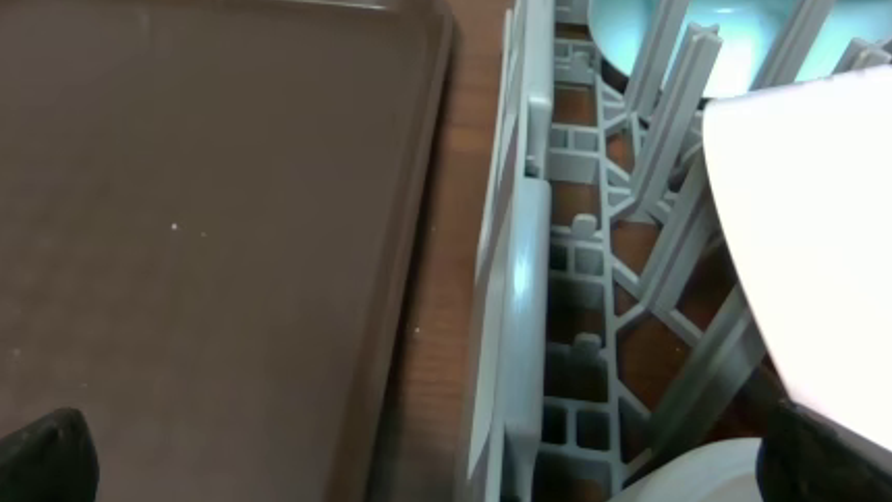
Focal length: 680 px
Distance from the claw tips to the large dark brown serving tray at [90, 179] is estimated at 25.3 centimetres.
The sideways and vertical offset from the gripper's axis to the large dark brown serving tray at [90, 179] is 14.4 centimetres left and 3.6 centimetres down.
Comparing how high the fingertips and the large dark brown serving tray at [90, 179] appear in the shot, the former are lower.
